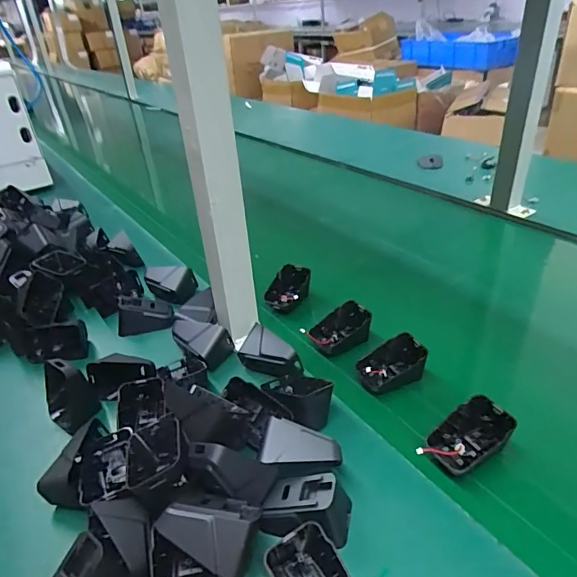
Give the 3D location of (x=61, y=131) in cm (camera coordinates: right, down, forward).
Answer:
(-105.3, -72.9, 211.5)

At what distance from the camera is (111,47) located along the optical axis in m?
2.033

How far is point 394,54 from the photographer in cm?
250.1

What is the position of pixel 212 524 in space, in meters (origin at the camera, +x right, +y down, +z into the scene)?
(-0.052, 0.162, 0.313)

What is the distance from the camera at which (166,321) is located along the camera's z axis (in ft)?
1.912

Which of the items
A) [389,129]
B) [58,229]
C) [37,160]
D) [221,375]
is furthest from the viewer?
[389,129]

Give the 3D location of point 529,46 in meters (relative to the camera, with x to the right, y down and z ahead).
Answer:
(0.354, -0.355, 0.669)

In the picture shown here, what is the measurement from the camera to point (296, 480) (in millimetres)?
364

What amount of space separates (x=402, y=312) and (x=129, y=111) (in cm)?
148.0

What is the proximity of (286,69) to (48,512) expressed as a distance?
2.066 m

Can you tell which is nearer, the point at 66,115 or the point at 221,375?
the point at 221,375

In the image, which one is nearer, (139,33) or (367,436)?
(367,436)

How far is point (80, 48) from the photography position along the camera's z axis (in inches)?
83.11

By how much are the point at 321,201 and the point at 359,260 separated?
237 millimetres

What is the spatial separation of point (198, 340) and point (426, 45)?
2.440 metres

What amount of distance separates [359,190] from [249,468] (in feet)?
2.373

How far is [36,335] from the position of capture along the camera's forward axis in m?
0.537

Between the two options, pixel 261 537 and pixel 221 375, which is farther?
pixel 221 375

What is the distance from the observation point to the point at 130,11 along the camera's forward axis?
72.74 inches

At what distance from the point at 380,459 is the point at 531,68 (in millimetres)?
618

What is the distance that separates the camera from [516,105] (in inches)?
28.77

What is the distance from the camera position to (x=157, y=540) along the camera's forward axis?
12.46 inches

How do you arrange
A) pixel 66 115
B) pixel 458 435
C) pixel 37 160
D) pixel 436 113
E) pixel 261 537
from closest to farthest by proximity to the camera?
1. pixel 261 537
2. pixel 458 435
3. pixel 37 160
4. pixel 66 115
5. pixel 436 113
